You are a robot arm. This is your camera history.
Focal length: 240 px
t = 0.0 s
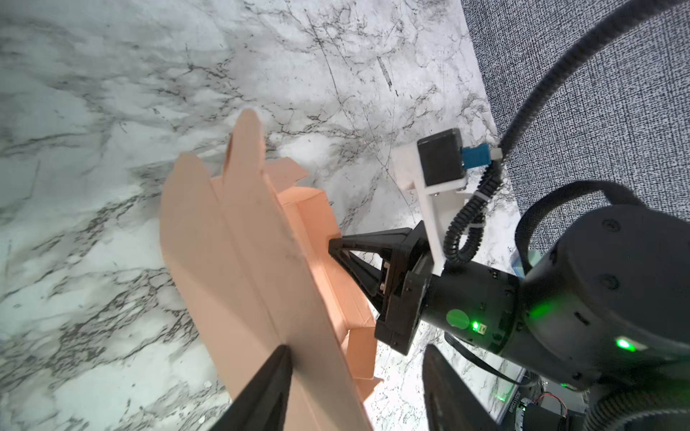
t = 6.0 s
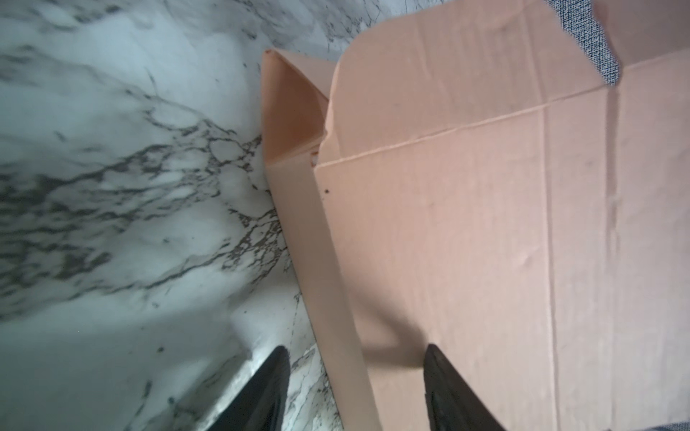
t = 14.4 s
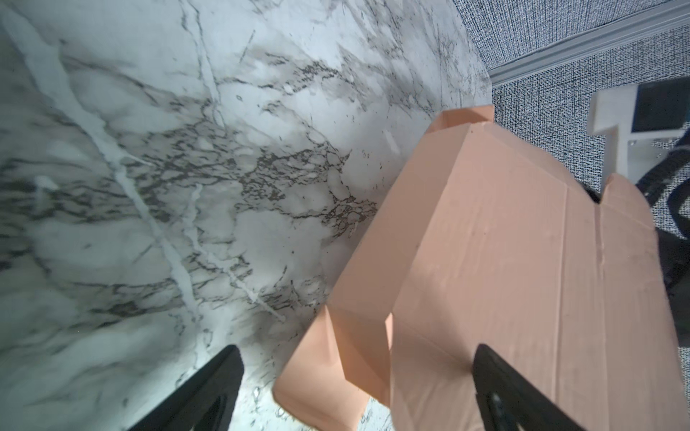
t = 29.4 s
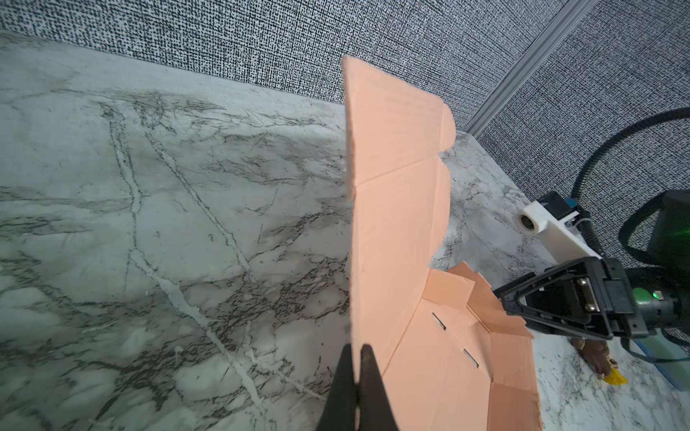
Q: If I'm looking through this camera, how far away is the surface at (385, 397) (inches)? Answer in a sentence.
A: It's roughly 3 in from the lens.
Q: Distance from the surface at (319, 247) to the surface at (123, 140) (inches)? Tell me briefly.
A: Roughly 8 in in a straight line.
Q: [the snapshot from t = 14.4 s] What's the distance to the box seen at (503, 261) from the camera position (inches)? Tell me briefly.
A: Maybe 5 in.
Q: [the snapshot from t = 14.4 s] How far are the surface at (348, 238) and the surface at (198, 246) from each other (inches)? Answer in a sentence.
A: My estimate is 4 in.
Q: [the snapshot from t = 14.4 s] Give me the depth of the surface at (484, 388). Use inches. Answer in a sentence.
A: The surface at (484, 388) sits about 3 in away.
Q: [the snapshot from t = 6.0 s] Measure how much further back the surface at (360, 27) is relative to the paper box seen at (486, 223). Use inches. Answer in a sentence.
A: The surface at (360, 27) is 4 in farther back.
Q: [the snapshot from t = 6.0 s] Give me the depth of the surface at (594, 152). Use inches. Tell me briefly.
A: Around 3 in.
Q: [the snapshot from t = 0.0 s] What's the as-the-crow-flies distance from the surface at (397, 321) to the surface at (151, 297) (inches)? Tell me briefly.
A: Roughly 7 in.
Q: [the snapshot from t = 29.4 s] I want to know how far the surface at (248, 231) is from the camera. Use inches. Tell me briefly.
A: About 8 in from the camera.
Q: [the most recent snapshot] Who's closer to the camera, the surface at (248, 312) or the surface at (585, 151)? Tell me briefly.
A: Should be the surface at (248, 312).
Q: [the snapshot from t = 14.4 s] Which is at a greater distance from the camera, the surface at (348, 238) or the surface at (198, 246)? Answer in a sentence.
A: It's the surface at (348, 238).
